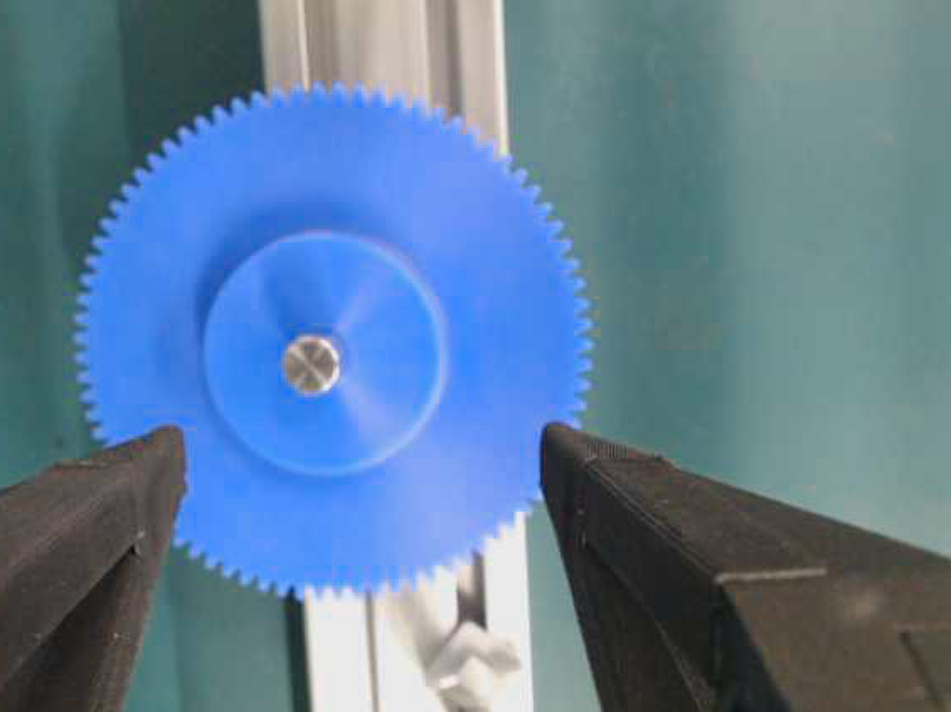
(1) How wide should I open the fingers to get around the large gear located at (381,463)? In inches, please. No need to be exact.
Solution: 5
(2) So how far away from us is the large gear located at (381,463) in this picture? In inches, please. No need to be exact.
Solution: 10
